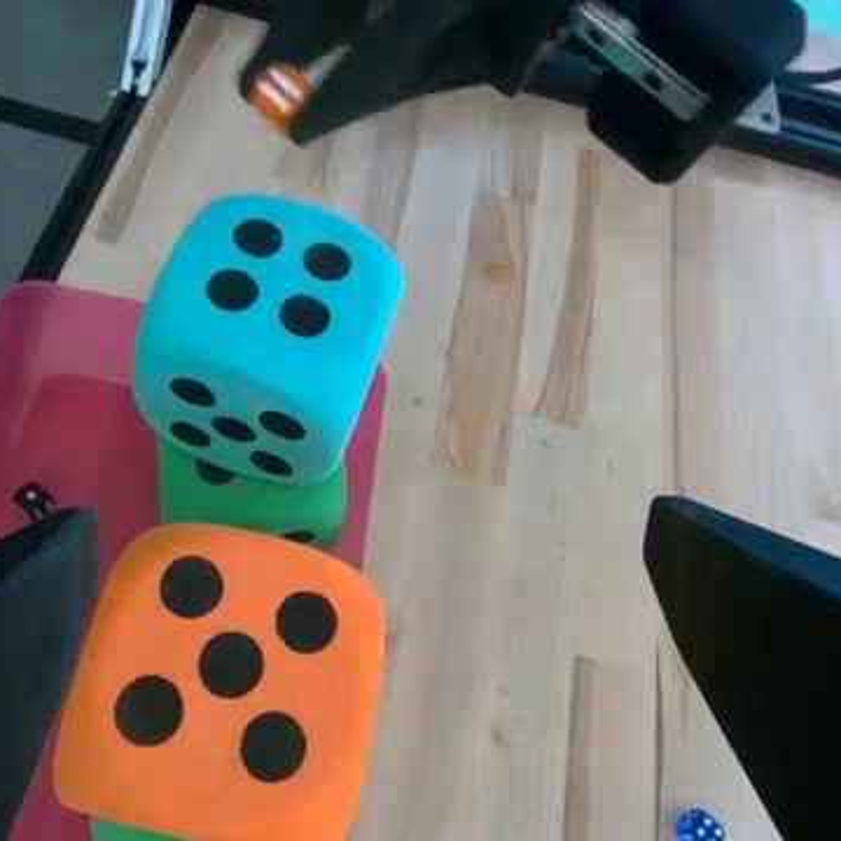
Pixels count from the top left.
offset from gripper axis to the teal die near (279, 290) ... 2.4 centimeters to the left / 0.6 centimeters up
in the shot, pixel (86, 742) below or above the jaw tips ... Below
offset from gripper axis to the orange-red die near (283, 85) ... 2.0 centimeters to the left / 6.8 centimeters up
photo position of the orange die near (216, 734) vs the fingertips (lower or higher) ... Lower
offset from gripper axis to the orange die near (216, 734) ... 3.6 centimeters to the left / 8.5 centimeters down
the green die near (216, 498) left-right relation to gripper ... Left
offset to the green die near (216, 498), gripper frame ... 5.2 centimeters to the left / 8.2 centimeters down / 17.9 centimeters forward
